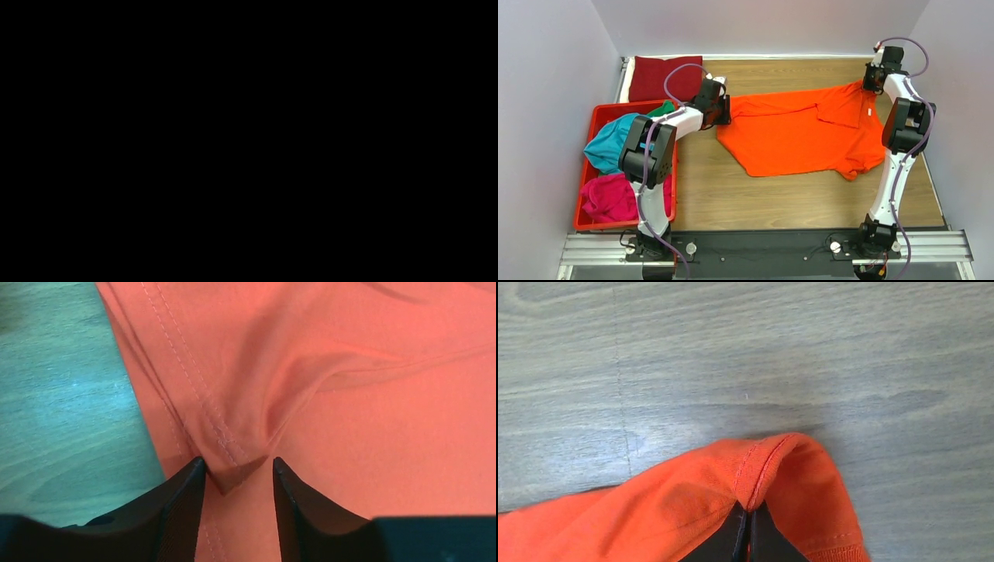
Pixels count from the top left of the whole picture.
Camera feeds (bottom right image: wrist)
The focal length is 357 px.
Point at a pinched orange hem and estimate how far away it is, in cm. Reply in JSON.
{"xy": [773, 463], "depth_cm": 13.8}
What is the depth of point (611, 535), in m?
0.163
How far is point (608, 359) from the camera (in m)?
0.164
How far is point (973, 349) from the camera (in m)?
0.148
